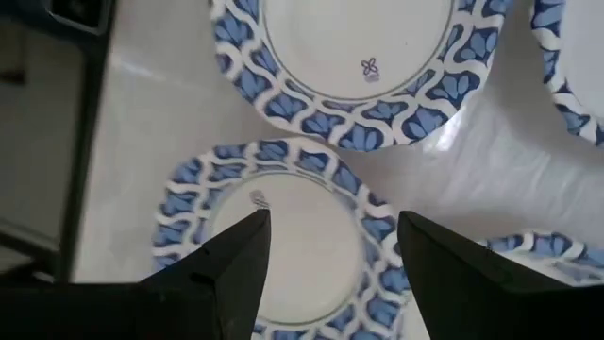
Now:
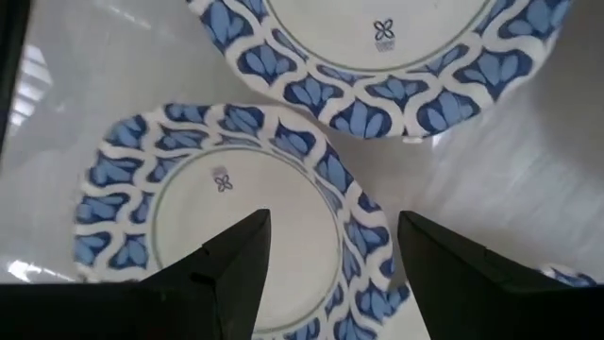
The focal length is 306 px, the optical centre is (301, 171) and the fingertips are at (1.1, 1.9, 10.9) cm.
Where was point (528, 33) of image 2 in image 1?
[473, 58]
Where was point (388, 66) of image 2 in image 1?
[378, 93]
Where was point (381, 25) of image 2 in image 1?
[367, 63]
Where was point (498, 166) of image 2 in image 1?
[480, 158]
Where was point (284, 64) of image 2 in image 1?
[298, 105]
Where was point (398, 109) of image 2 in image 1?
[387, 126]
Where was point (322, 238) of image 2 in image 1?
[343, 234]
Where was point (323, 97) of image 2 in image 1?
[330, 125]
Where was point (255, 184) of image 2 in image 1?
[286, 198]
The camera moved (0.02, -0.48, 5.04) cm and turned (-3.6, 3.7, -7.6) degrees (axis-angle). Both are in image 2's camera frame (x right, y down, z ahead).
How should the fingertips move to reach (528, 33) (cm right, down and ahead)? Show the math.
Same point in image 1: (473, 58)
Lens distortion: small
With the camera's turn undone = (473, 58) rotated by (3.6, -3.7, 7.6) degrees = (466, 63)
Shift in x = 466 - 528 = -62 px
Pixels from centre = 466 - 301 = 165 px
Depth = (focal length * move right - pixels from centre * move ahead) / shift = (306 * 0.02 - 165 * 5.04) / (-62) = (6.12 - 831.6) / (-62) = -825.48 / (-62) = 13.3 cm
Right of the camera: about 10.0 cm
Down from the camera: about -6.1 cm
From the fingertips = (right, down, depth) - fingertips = (10.0, -6.1, 13.3) - (1.1, 1.9, 10.9) = (8.9, -8.0, 2.4) cm
Is that point where the fingertips would close? no
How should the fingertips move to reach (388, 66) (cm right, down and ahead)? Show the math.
Same point in image 1: (378, 93)
Lens distortion: small
With the camera's turn undone = (378, 93) rotated by (3.6, -3.7, 7.6) degrees = (369, 83)
Shift in x = 369 - 388 = -19 px
Pixels from centre = 369 - 301 = 68 px
Depth = (focal length * move right - pixels from centre * move ahead) / shift = (306 * 0.02 - 68 * 5.04) / (-19) = (6.12 - 342.72) / (-19) = -336.6 / (-19) = 17.7 cm
Right of the camera = (x - centre x) * depth / focal length = (388 - 301) * 17.7 / 306 = 5.0 cm
Down from the camera = (y - centre y) * depth / focal length = (66 - 171) * 17.7 / 306 = -6.1 cm
From the fingertips = (right, down, depth) - fingertips = (5.0, -6.1, 17.7) - (1.1, 1.9, 10.9) = (3.9, -8.0, 6.8) cm
Is that point where the fingertips would close? no
